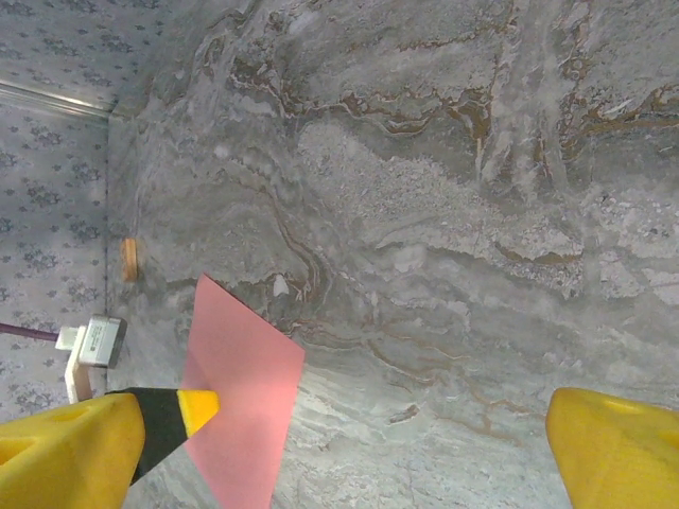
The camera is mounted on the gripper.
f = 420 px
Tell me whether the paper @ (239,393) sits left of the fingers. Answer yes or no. yes
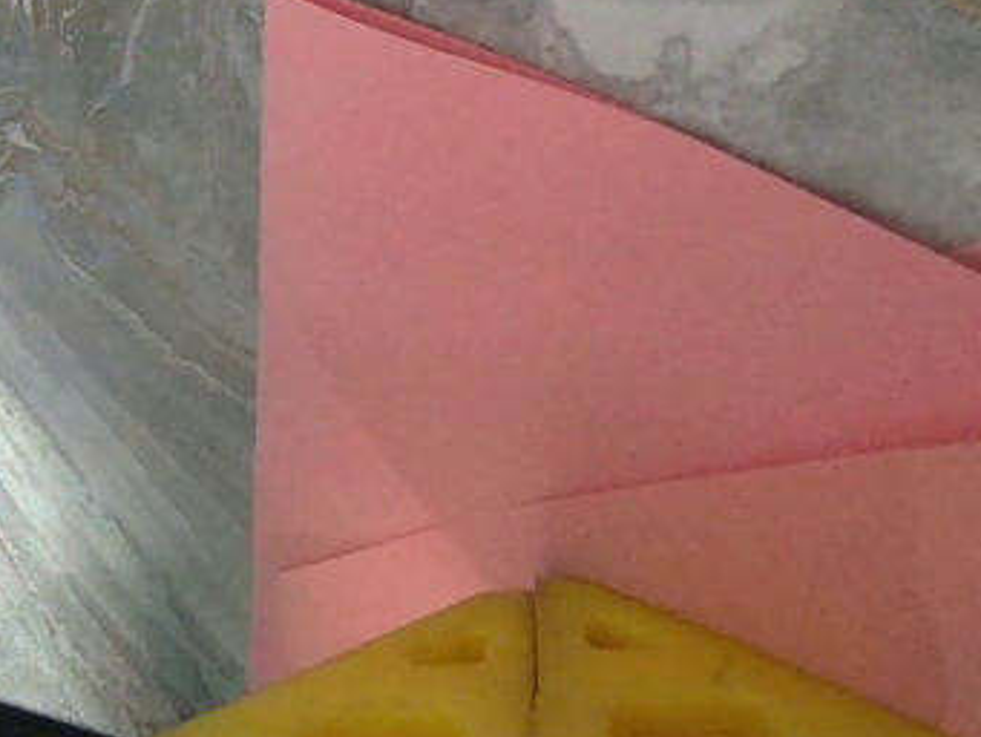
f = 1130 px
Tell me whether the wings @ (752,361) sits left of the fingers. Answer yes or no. no
